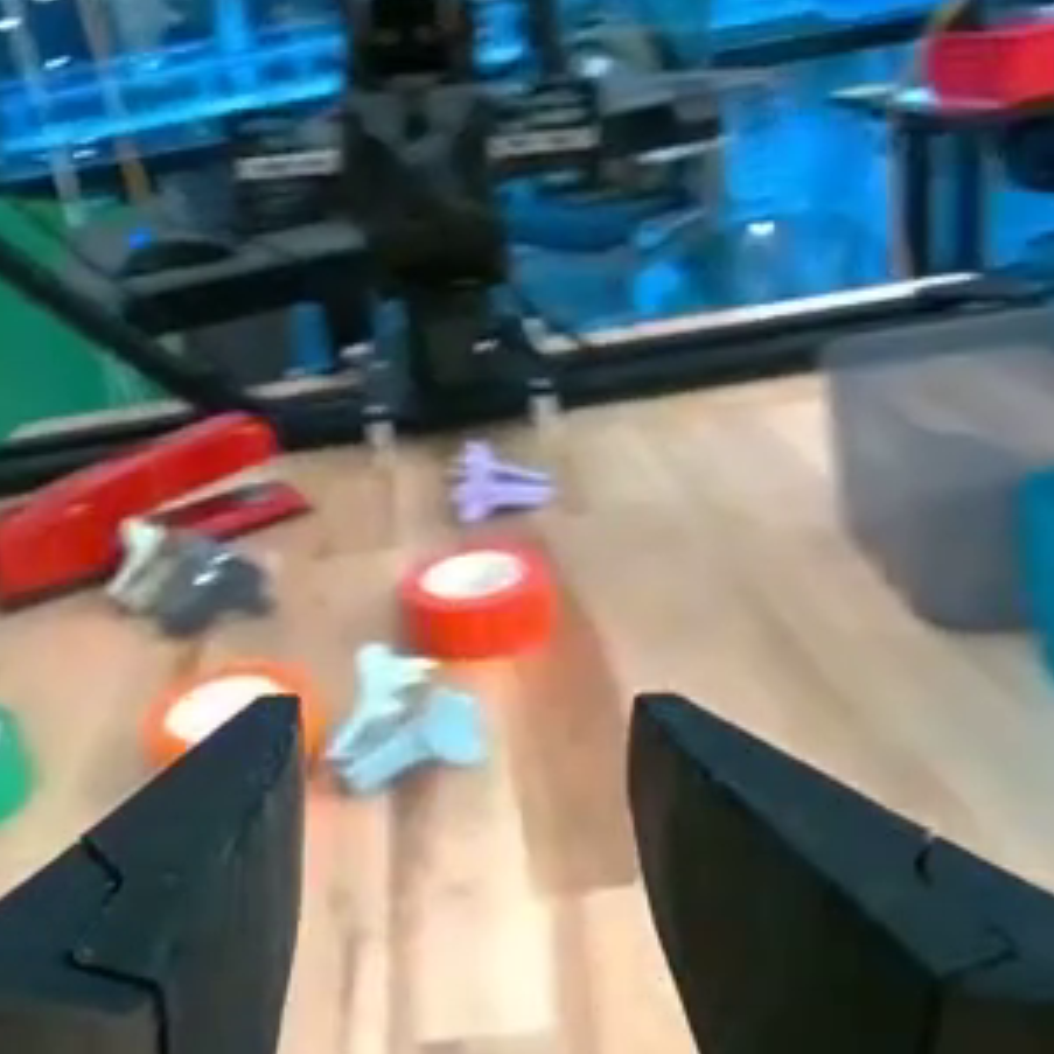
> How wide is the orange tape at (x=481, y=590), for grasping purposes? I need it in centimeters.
7 cm wide.
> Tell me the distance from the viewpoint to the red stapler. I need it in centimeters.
It's roughly 61 cm from the lens.
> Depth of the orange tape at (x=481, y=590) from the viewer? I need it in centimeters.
Its depth is about 48 cm.
